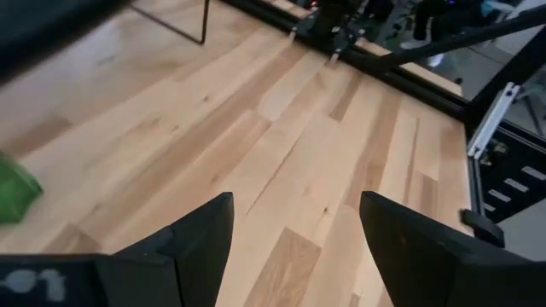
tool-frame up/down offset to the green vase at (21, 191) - Down by 5.5 centimetres.
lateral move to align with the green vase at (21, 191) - Left by 23.2 centimetres.
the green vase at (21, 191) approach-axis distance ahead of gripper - 11.7 centimetres.
